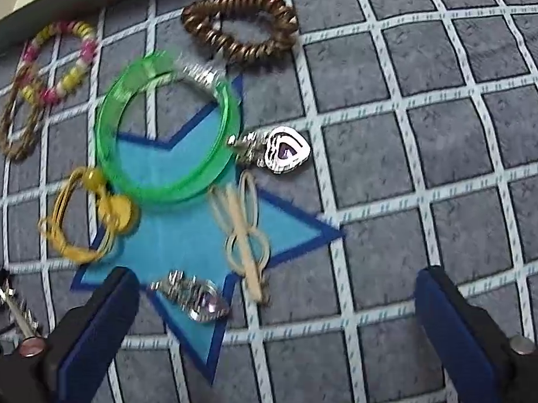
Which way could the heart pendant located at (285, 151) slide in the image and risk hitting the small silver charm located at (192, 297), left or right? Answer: left
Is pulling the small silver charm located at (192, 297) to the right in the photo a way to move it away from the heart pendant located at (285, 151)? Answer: no
